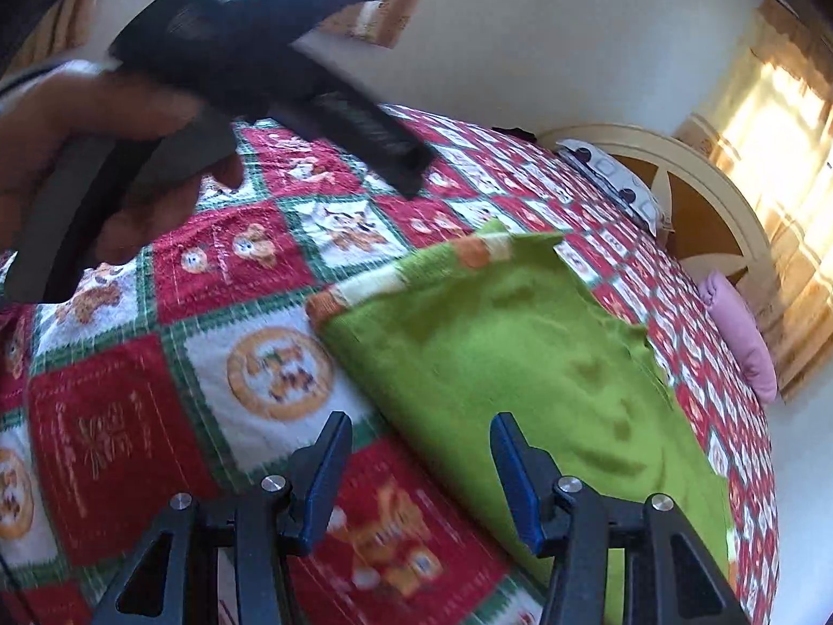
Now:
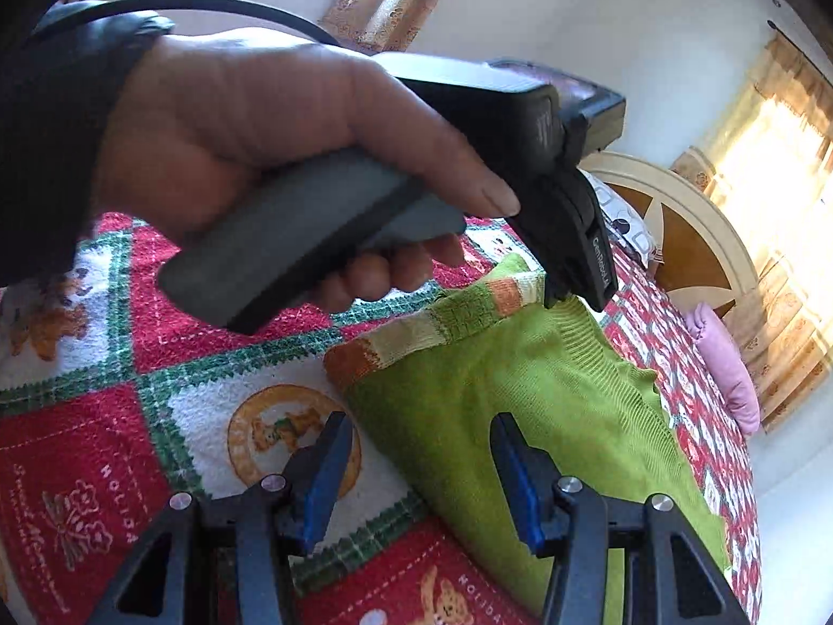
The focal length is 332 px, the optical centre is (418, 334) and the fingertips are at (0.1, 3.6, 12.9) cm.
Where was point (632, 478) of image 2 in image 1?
[612, 424]
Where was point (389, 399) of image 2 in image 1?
[358, 336]
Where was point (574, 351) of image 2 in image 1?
[551, 304]
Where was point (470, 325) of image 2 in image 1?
[432, 276]
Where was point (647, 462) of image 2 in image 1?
[634, 410]
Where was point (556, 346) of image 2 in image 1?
[530, 298]
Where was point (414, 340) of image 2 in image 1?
[380, 288]
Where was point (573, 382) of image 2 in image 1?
[547, 331]
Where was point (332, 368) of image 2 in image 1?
[311, 313]
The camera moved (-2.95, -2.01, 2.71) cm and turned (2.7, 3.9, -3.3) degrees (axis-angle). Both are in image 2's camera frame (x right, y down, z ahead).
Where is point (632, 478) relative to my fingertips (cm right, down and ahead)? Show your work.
In image 1: (612, 424)
Lens distortion: too large to triangulate
Depth ≈ 18.0 cm
Right of the camera ≈ 15.0 cm
Down from the camera ≈ 10.1 cm
From the fingertips = (right, down, depth) − fingertips = (15.0, 10.1, 18.0) − (0.1, 3.6, 12.9) = (14.9, 6.5, 5.1) cm
Is that point where the fingertips would close? no
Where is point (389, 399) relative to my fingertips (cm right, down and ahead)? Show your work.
In image 1: (358, 336)
Lens distortion: small
With the camera's turn undone = (358, 336) rotated by (-2.7, -3.9, 3.3) degrees = (334, 348)
Disparity in x = 334 − 389 = -55 px
Pixels from centre = 334 − 418 = -84 px
Depth = (focal length × move right − pixels from centre × move ahead) ÷ disparity = (332 × (-2.95) − (-84) × 2.71) ÷ (-55) = (-979.4 − (-227.64)) ÷ (-55) = -751.76 ÷ (-55) = 13.7 cm
Right of the camera = (x − centre x) × depth ÷ focal length = (389 − 418) × 13.7 ÷ 332 = -1.2 cm
Down from the camera = (y − centre y) × depth ÷ focal length = (399 − 334) × 13.7 ÷ 332 = 2.7 cm
From the fingertips = (right, down, depth) − fingertips = (-1.2, 2.7, 13.7) − (0.1, 3.6, 12.9) = (-1.3, -0.9, 0.8) cm
Is that point where the fingertips would close? maybe
